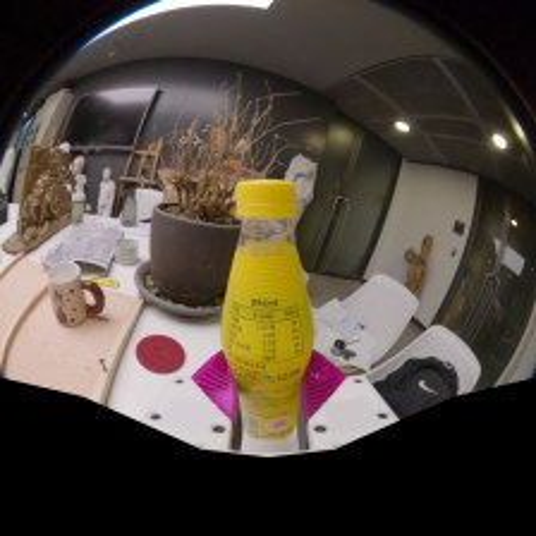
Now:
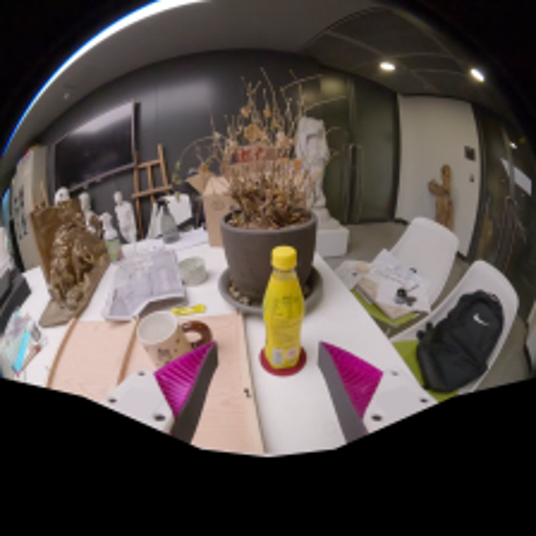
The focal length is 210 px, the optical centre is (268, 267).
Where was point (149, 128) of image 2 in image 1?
[159, 119]
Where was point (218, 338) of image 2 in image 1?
[111, 311]
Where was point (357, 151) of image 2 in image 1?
[343, 204]
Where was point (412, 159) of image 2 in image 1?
[397, 224]
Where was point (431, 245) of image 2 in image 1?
[387, 304]
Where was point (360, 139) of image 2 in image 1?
[349, 194]
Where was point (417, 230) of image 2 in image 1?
[375, 286]
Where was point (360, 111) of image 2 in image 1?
[359, 166]
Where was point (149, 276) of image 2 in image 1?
[91, 244]
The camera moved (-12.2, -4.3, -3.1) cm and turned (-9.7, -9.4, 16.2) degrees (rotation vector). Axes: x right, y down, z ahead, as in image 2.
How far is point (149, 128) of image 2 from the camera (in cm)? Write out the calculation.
Match in image 1: (159, 119)
Lens distortion: too large to triangulate
Depth: about 172.1 cm
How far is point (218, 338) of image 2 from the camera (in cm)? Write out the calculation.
Match in image 1: (111, 311)
Lens distortion: too large to triangulate
Depth: about 42.5 cm
